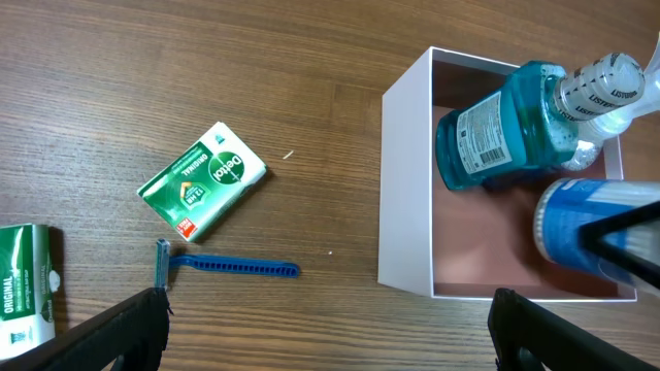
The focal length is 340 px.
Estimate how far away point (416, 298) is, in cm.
31.9
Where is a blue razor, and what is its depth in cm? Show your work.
Position in the image: (211, 263)
Endpoints: (156, 263), (295, 263)
Apparent size = 295 - 156 = 139 px
True size ≈ 11.2 cm
Distance from the camera = focal length * true size / apparent size = 340 * 11.2 / 139 = 27.4 cm
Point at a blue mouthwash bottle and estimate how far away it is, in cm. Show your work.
Position in the image: (507, 135)
Endpoints: (444, 177), (631, 58)
Apparent size = sqrt((631 - 444)^2 + (177 - 58)^2) = 222 px
True size ≈ 17.0 cm
Distance from the camera = focal length * true size / apparent size = 340 * 17.0 / 222 = 26.0 cm
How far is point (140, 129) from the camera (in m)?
0.284
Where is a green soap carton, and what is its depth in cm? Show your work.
Position in the image: (202, 183)
Endpoints: (163, 218), (242, 142)
Apparent size = sqrt((242 - 163)^2 + (218 - 142)^2) = 110 px
True size ≈ 8.4 cm
Distance from the camera = focal length * true size / apparent size = 340 * 8.4 / 110 = 26.0 cm
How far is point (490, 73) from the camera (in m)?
0.289
